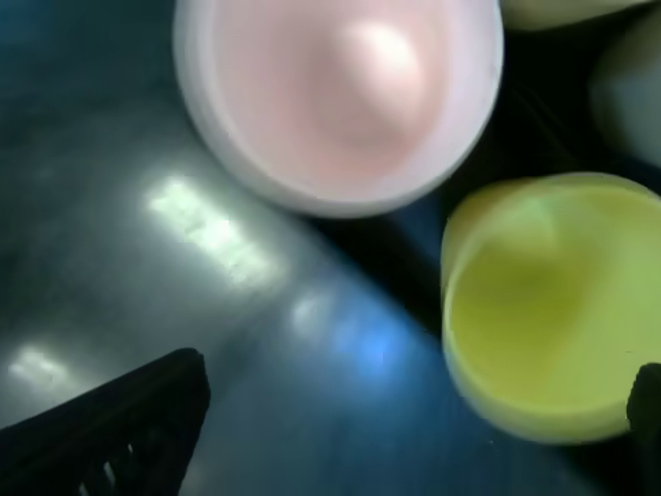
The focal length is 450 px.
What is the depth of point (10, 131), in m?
0.197
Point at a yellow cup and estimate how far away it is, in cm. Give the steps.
Position in the image: (577, 288)
Edges: (575, 174), (582, 441)
Size in pixels = √((582 - 575)² + (441 - 174)²) = 267 px
Real size ≈ 8.6 cm
Distance = focal length · real size / size in pixels = 450 · 8.6 / 267 = 14.5 cm
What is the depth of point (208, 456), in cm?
23.2
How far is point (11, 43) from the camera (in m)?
0.192
